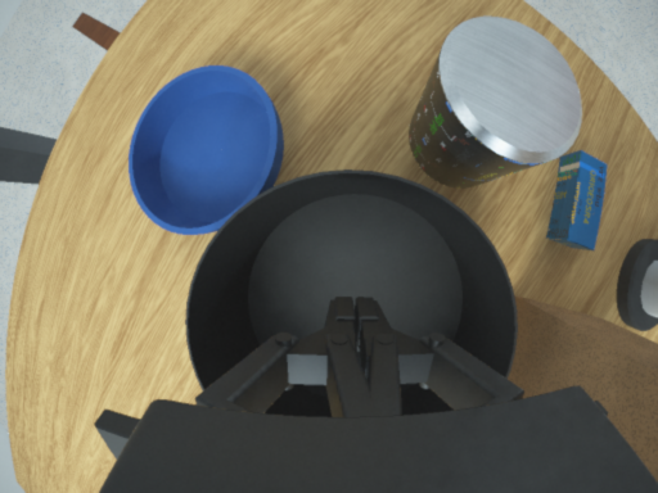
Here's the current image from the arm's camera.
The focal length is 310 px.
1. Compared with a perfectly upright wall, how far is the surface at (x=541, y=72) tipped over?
90 degrees
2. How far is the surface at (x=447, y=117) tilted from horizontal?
90 degrees
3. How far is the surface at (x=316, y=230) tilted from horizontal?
0 degrees
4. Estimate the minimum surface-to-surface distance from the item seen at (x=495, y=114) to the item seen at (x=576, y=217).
6cm
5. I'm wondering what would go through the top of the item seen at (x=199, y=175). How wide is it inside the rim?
12cm
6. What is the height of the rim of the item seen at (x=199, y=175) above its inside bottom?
3cm
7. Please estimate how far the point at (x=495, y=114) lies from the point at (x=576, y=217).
13cm
